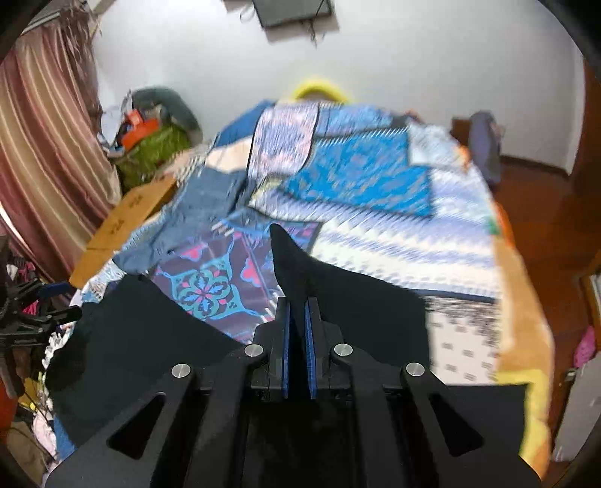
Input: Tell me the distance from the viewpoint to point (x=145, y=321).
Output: Roughly 221mm.
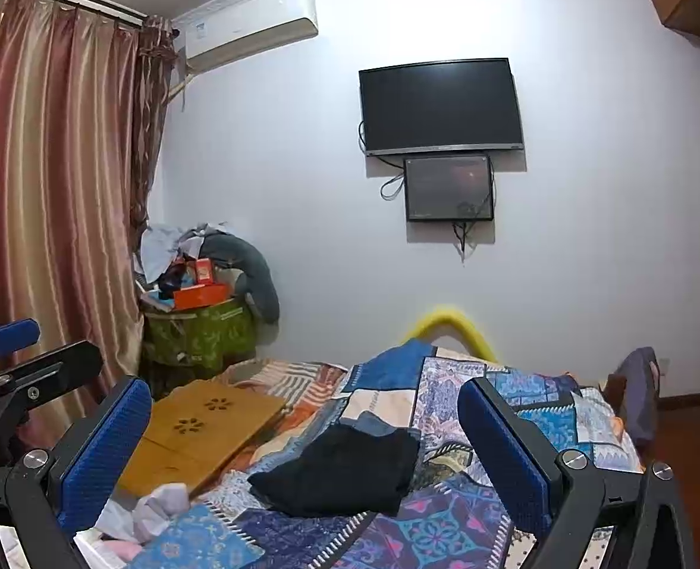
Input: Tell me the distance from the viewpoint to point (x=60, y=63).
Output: Roughly 1157mm.
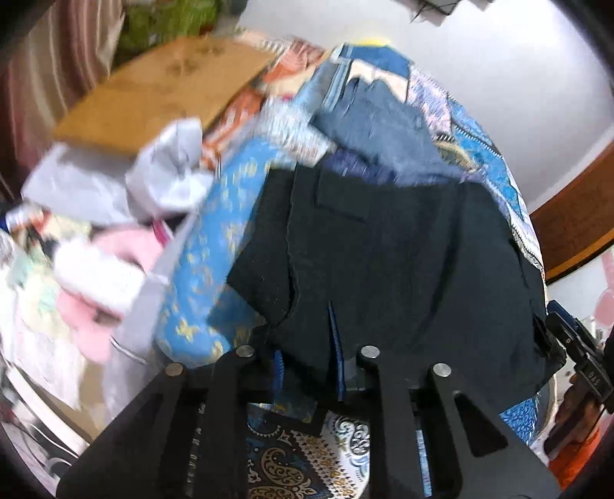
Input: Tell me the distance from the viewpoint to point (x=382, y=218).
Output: Roughly 189mm.
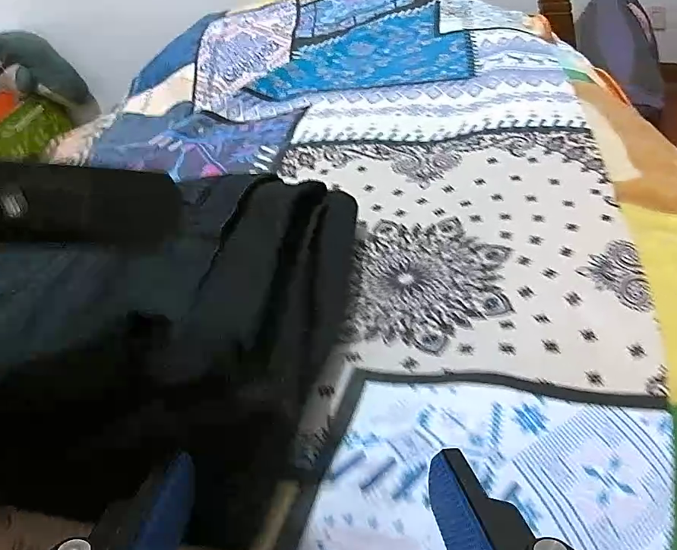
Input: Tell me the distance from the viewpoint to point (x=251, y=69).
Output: Roughly 640mm.
